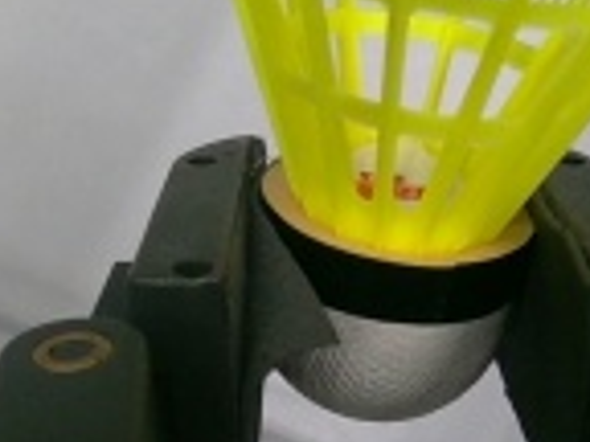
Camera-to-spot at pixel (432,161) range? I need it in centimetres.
That's 8.8 cm.

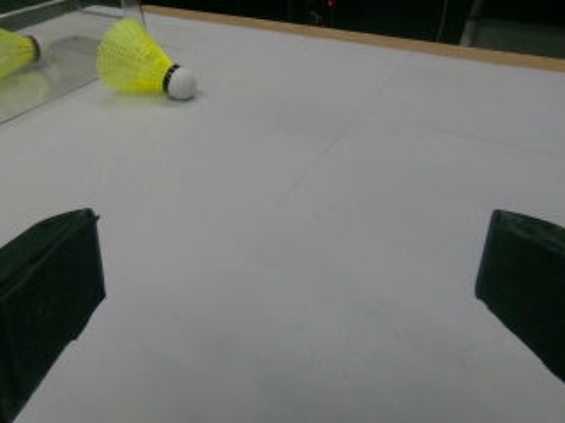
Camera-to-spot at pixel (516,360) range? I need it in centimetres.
That's 16.0 cm.

